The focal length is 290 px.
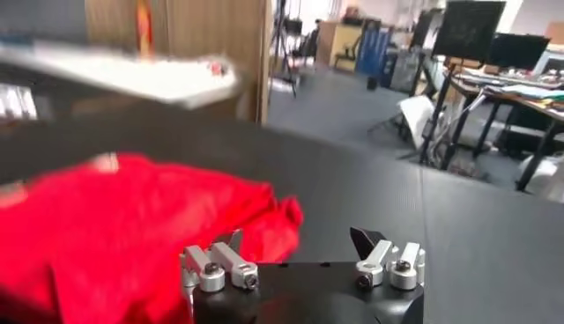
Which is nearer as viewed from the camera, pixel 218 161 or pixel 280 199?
pixel 280 199

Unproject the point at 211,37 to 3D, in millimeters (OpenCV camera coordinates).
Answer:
(-354, -635, 1411)

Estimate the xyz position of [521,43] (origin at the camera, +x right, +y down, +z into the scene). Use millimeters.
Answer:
(2474, -1288, 2987)

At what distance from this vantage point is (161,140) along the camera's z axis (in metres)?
0.501

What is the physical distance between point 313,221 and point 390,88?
6149 millimetres

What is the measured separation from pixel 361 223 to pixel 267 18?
82.5cm

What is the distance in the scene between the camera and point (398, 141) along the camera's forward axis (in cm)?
307.4

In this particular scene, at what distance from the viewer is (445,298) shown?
0.871ft

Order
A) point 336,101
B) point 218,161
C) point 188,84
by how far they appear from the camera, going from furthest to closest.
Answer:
point 336,101 → point 188,84 → point 218,161

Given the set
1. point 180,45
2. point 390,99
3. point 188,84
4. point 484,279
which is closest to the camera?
point 484,279

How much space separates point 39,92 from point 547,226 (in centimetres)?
97.7

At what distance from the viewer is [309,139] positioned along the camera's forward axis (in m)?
0.583

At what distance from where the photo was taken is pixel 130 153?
0.445 metres

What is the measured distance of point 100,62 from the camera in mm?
1067

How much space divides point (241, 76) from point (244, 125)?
60.4cm

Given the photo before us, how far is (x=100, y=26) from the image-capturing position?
1.624 metres

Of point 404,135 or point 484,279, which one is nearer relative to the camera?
point 484,279

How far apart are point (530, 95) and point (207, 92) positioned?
5.003ft

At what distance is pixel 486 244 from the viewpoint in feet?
1.127

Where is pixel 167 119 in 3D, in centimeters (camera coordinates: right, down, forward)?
(-23.9, -9.9, 59.6)

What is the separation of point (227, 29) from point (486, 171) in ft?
8.329

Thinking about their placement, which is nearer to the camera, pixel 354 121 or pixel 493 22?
pixel 493 22

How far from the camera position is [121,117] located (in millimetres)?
575
